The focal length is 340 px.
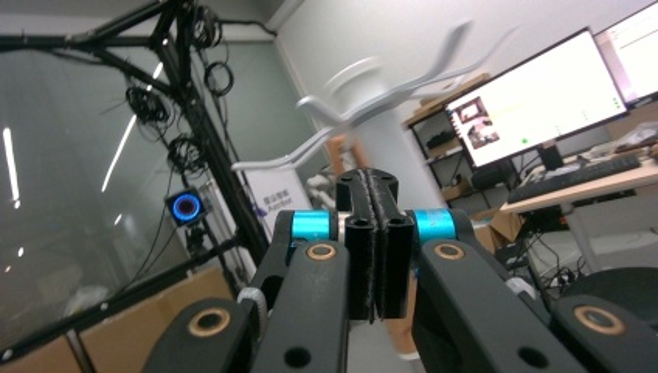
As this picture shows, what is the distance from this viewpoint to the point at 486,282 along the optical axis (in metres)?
0.060

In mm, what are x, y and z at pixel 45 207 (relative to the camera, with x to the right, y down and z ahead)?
(-1929, 149, 2273)

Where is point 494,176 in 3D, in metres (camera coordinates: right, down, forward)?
(1.336, -0.074, 2.728)

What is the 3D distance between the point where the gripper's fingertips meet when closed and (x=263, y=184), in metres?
2.329

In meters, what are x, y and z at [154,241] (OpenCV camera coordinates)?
(-1.355, 0.434, 2.597)

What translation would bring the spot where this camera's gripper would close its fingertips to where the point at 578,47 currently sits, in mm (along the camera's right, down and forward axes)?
(918, -521, 1135)

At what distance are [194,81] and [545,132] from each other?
5.065ft

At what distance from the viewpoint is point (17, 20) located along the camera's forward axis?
2.401 m

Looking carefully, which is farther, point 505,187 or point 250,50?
point 250,50

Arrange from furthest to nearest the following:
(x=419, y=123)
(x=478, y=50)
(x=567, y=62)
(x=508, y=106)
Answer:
(x=419, y=123), (x=478, y=50), (x=508, y=106), (x=567, y=62)

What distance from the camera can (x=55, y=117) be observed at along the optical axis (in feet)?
8.057

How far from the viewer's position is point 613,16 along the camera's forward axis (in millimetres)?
2027

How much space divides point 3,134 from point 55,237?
2.523ft

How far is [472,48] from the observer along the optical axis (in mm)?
2615

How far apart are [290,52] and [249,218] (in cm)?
292.2

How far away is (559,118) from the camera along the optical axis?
4.453ft

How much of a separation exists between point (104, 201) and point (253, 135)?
4.572ft

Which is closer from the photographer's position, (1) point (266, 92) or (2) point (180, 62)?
(2) point (180, 62)

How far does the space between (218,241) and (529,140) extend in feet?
4.670

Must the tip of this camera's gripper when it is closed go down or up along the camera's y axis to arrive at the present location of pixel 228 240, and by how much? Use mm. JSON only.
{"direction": "down", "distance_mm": 233}

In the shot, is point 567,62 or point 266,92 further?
point 266,92

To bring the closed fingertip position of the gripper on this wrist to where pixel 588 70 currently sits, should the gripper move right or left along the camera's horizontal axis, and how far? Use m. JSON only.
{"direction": "right", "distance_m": 0.959}

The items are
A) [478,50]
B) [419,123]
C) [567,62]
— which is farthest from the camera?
[419,123]

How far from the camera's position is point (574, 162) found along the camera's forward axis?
145.7 centimetres

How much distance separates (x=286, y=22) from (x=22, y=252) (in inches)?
125.86

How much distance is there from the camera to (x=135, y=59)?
1.569 meters

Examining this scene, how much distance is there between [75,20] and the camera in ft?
8.590
